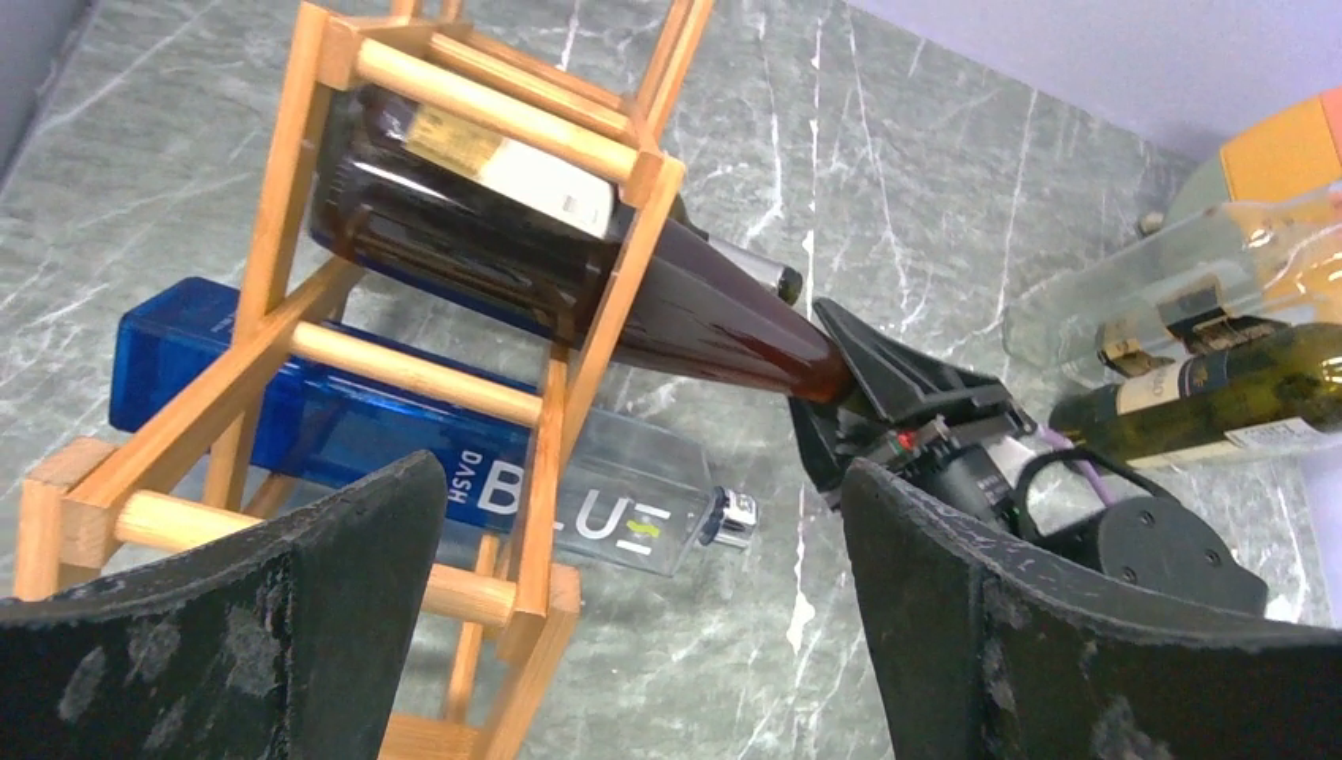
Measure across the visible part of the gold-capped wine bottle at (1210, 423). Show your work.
True size: about 7.5 cm
Endpoints: (1190, 359), (1221, 459)
Apparent size = sqrt((1221 - 1190)^2 + (459 - 359)^2) = 105 px
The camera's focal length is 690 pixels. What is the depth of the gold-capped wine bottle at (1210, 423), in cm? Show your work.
Distance from the camera = focal length * true size / apparent size = 690 * 7.5 / 105 = 49.3 cm
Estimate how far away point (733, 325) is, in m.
0.318
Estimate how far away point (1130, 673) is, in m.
0.061
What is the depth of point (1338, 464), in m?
0.730
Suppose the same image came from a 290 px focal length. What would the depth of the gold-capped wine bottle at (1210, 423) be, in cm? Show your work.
Distance from the camera = focal length * true size / apparent size = 290 * 7.5 / 105 = 20.7 cm
